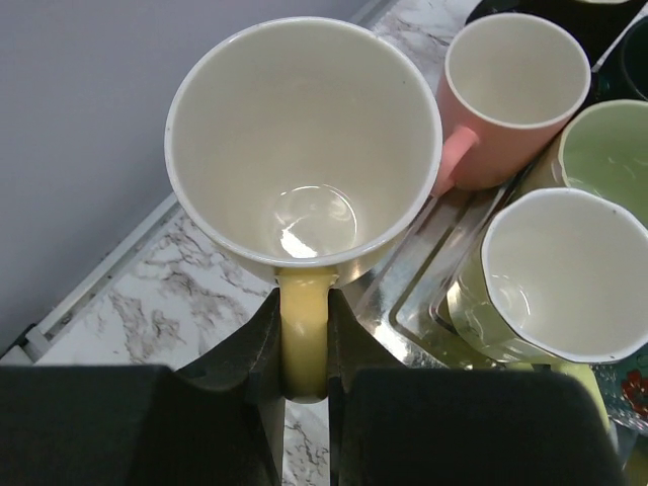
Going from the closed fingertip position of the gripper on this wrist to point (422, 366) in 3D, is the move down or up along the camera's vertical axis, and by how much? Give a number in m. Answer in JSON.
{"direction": "down", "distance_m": 0.067}

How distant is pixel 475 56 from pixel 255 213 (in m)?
0.183

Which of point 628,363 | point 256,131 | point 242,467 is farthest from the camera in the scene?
point 628,363

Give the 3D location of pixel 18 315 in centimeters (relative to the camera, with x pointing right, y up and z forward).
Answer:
(-24.7, -5.4, 31.4)

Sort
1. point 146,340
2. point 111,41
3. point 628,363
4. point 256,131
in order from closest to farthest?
point 256,131 → point 628,363 → point 111,41 → point 146,340

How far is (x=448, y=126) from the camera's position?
24.5 centimetres

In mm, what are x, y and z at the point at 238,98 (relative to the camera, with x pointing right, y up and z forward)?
(-30, 51, 134)

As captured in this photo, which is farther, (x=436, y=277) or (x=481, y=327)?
(x=436, y=277)

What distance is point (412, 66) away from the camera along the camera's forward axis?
0.391ft

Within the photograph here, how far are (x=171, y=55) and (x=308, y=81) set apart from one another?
0.645 feet

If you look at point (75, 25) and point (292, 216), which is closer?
point (292, 216)

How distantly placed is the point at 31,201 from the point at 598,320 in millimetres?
347

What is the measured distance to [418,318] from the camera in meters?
0.289

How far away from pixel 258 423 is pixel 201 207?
68 mm

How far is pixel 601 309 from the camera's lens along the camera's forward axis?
193 millimetres

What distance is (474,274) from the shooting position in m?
0.195

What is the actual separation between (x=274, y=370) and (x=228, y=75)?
0.092 m

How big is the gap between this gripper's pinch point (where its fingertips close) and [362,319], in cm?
14.9

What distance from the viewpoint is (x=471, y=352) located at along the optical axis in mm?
279

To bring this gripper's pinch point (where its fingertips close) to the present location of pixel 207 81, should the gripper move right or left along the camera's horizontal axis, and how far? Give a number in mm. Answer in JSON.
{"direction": "left", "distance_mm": 30}

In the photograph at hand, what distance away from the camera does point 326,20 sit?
0.403ft

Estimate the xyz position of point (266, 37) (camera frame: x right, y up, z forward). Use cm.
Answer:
(-1.9, 6.6, 12.4)

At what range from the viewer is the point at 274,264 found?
10.2 centimetres

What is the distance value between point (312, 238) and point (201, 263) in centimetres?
16.8

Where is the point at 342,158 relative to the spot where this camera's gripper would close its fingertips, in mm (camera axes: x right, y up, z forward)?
(13, 56, 14)

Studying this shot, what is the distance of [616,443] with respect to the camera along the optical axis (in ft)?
0.828

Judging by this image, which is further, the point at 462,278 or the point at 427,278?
the point at 427,278
